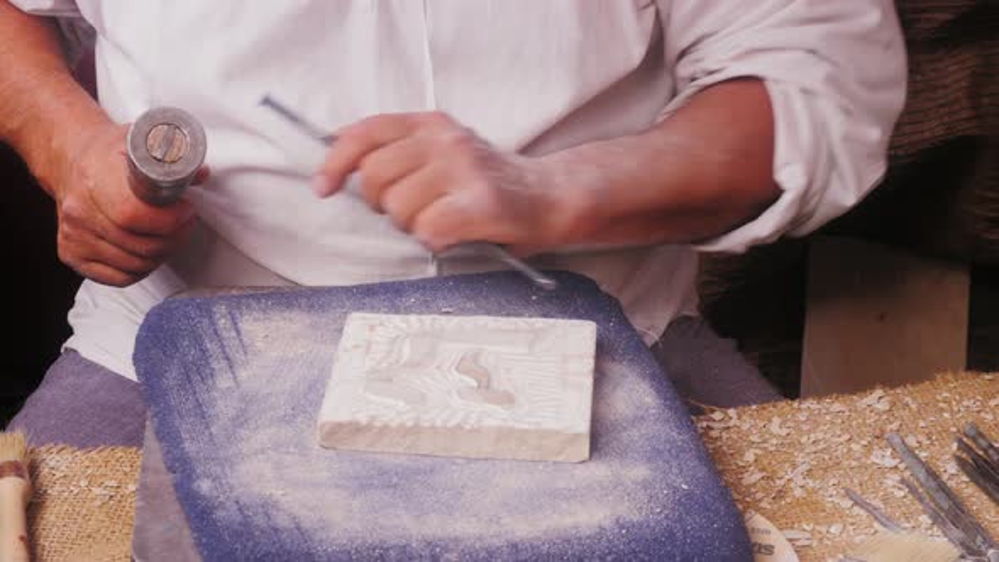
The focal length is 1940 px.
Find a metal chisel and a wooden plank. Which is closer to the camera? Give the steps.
Metal chisel: pixel (474, 247), depth: about 117.9 cm
Wooden plank: pixel (879, 317), depth: about 163.9 cm
Comparison: 117.9 < 163.9
Closer to the camera: metal chisel
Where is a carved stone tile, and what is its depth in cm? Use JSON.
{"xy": [461, 388], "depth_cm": 103.9}
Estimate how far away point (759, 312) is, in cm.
178.4
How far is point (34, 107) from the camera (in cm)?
130.1
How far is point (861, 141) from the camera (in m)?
1.25
